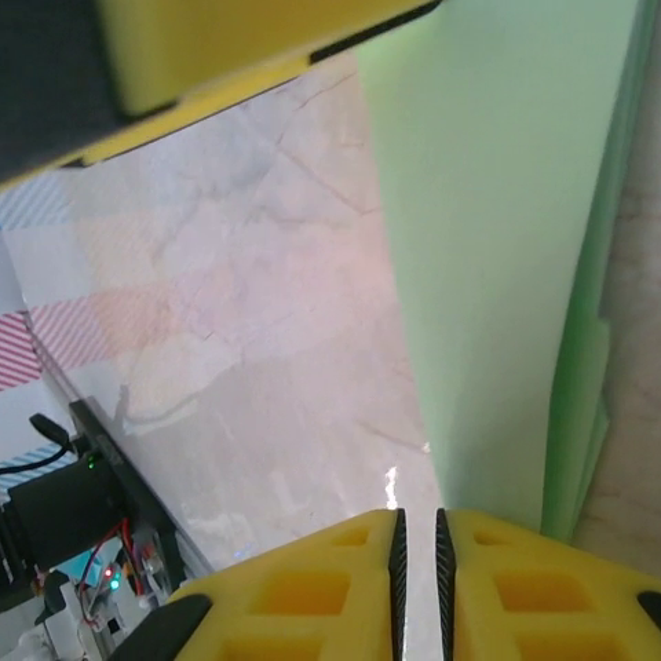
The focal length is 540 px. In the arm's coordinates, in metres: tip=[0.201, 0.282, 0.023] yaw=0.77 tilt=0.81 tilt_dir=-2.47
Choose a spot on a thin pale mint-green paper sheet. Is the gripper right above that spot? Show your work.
Thin pale mint-green paper sheet: at (493, 92)
Where the gripper would land: (473, 499)
Offset right in the picture ~ 0.001 m
Offset up in the picture ~ 0.070 m
Picture right, in the arm's axes = (cos(yaw), sin(yaw)) = (cos(0.77), sin(0.77)) = (0.718, 0.696)
Picture up, in the arm's axes = (-sin(yaw), cos(yaw)) = (-0.696, 0.718)
Move = offset right * picture right + offset up * picture up = 0.001 * (0.718, 0.696) + 0.070 * (-0.696, 0.718) = (-0.048, 0.051) m
Goal = tip + move = (0.201, 0.282) + (-0.048, 0.051) = (0.153, 0.333) m
Length of the move = sqrt((-0.048)**2 + 0.051**2) = 0.070 m
Lined up (within 0.02 m)? 0.070 >= 0.02, so no
